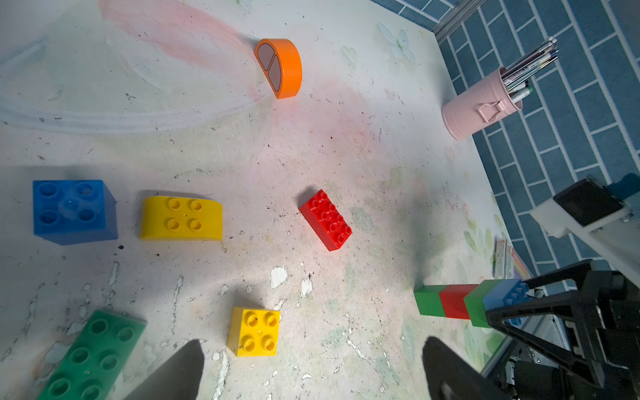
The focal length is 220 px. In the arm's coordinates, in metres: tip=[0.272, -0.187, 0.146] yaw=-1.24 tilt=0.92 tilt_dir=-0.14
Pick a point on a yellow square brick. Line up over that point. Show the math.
Yellow square brick: pixel (176, 218)
Going straight down, the gripper lands at: (247, 320)
Offset right in the picture ≈ -0.060 m
Offset up in the picture ≈ 0.072 m
Picture right, in the arm's axes = (cos(yaw), sin(yaw)) = (cos(-1.24), sin(-1.24)) = (0.325, -0.946)
Picture up, in the arm's axes = (-sin(yaw), cos(yaw)) = (0.946, 0.325)
Move = offset right × picture right + offset up × picture up = -0.060 × (0.325, -0.946) + 0.072 × (0.946, 0.325) = (0.049, 0.080) m
Goal = tip + move = (0.272, -0.187) + (0.049, 0.080) = (0.321, -0.107) m
Distance to move = √(0.049² + 0.080²) = 0.094 m
Lined up to begin with (within 0.02 m)? 0.094 ≥ 0.02, so no
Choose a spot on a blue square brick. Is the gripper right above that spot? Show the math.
Blue square brick: pixel (74, 206)
Going straight down, the gripper lands at: (247, 320)
Offset right in the picture ≈ -0.115 m
Offset up in the picture ≈ 0.067 m
Picture right, in the arm's axes = (cos(yaw), sin(yaw)) = (cos(-1.24), sin(-1.24)) = (0.325, -0.946)
Picture up, in the arm's axes = (-sin(yaw), cos(yaw)) = (0.946, 0.325)
Move = offset right × picture right + offset up × picture up = -0.115 × (0.325, -0.946) + 0.067 × (0.946, 0.325) = (0.026, 0.131) m
Goal = tip + move = (0.272, -0.187) + (0.026, 0.131) = (0.298, -0.056) m
Distance to move = √(0.026² + 0.131²) = 0.134 m
Lined up (within 0.02 m)? 0.134 ≥ 0.02, so no
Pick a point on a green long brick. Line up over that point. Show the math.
Green long brick: pixel (427, 295)
Going straight down, the gripper lands at: (247, 320)
Offset right in the picture ≈ 0.255 m
Offset up in the picture ≈ 0.016 m
Picture right, in the arm's axes = (cos(yaw), sin(yaw)) = (cos(-1.24), sin(-1.24)) = (0.325, -0.946)
Picture up, in the arm's axes = (-sin(yaw), cos(yaw)) = (0.946, 0.325)
Move = offset right × picture right + offset up × picture up = 0.255 × (0.325, -0.946) + 0.016 × (0.946, 0.325) = (0.098, -0.236) m
Goal = tip + move = (0.272, -0.187) + (0.098, -0.236) = (0.370, -0.423) m
Distance to move = √(0.098² + (-0.236)²) = 0.256 m
Lined up to begin with (within 0.02 m)? 0.256 ≥ 0.02, so no
